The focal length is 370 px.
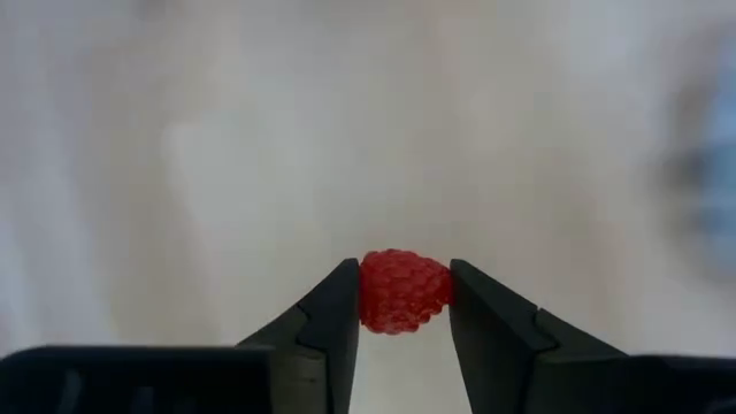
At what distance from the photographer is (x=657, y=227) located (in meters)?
0.173

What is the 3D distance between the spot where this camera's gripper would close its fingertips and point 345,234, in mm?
65

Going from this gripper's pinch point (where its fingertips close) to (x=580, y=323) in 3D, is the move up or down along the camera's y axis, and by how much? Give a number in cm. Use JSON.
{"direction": "down", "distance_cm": 3.3}

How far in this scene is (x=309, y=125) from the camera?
0.171 metres

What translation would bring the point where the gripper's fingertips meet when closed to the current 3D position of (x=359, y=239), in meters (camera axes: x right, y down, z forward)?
(-0.016, -0.006, 0.061)

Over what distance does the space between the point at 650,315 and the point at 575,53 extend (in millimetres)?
128

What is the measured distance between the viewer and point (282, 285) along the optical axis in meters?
0.169

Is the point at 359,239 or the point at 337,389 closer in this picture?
the point at 337,389

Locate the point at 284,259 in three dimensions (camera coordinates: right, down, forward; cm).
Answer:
(-3.9, 2.2, 17.0)

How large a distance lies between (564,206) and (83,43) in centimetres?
23.5

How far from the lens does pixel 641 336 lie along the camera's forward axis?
171mm

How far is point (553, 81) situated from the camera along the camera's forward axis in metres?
0.173

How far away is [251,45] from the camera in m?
0.172

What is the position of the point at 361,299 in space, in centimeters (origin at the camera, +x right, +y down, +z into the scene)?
(-0.3, 2.3, 9.7)

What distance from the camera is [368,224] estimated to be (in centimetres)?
17.1

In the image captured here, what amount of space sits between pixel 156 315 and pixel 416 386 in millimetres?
123

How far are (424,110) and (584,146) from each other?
77 millimetres

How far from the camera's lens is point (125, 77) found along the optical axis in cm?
17.1

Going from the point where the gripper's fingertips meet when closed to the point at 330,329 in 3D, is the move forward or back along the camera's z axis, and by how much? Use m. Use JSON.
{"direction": "back", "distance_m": 0.044}

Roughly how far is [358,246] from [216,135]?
83 millimetres

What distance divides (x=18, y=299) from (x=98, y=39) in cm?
12.4

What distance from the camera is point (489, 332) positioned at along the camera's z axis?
0.242 feet

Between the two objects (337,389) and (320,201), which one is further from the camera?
(320,201)

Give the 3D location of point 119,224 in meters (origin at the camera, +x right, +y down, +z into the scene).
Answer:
(-0.116, 0.006, 0.169)

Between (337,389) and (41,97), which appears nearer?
(337,389)
